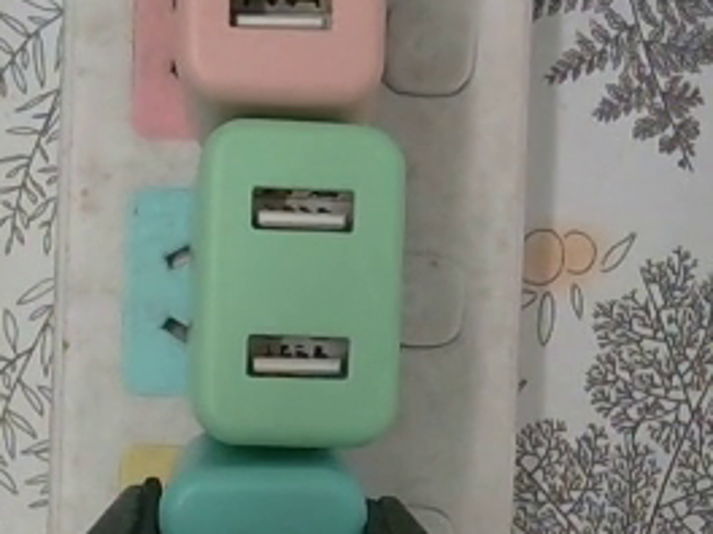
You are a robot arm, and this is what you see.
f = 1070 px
To place the socket strip at the green plug, the robot would have to move it horizontally to the left in the image.
The answer for where the socket strip is vertically in the image relative to the green plug is up.
